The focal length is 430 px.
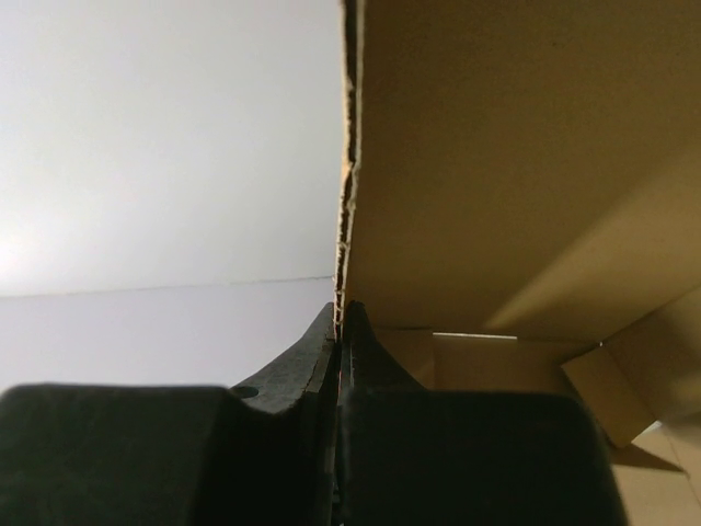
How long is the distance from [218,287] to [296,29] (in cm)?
57.6

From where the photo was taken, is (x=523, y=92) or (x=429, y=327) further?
(x=429, y=327)

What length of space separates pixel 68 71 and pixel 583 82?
21.82 inches

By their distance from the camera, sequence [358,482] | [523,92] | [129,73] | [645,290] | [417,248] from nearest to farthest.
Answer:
1. [358,482]
2. [523,92]
3. [417,248]
4. [645,290]
5. [129,73]

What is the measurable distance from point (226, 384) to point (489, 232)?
74.3cm

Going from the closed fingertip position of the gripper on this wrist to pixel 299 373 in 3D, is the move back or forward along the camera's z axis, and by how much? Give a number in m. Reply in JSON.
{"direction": "back", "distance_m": 0.063}

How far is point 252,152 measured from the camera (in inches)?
24.87

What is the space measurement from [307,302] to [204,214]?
0.990 ft

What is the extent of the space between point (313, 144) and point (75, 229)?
42.0cm

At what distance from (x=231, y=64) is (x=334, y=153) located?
0.207 meters

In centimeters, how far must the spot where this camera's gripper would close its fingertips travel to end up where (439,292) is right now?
8.3

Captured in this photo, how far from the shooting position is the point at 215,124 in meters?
0.576

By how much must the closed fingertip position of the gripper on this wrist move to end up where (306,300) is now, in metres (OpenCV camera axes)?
(-0.108, 0.067, 0.781)

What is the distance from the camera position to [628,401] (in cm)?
28.4

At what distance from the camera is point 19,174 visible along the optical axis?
0.583 meters

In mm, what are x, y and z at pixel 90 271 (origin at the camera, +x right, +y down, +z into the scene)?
(-506, 19, 805)

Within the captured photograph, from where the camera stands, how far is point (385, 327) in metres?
0.257

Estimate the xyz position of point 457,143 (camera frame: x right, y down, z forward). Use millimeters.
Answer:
(29, -34, 125)

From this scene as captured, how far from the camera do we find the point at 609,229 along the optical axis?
0.172 metres

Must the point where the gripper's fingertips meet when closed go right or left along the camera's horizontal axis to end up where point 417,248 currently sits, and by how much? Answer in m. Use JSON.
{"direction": "right", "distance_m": 0.030}

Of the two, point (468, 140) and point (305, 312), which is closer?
point (468, 140)

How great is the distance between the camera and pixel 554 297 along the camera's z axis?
23.5cm

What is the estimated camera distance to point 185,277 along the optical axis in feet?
2.919

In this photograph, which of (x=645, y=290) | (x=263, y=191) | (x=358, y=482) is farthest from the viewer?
(x=263, y=191)

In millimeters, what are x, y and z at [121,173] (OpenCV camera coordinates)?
(-343, -126, 617)

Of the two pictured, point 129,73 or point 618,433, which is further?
point 129,73

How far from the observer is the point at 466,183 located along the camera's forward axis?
0.143m
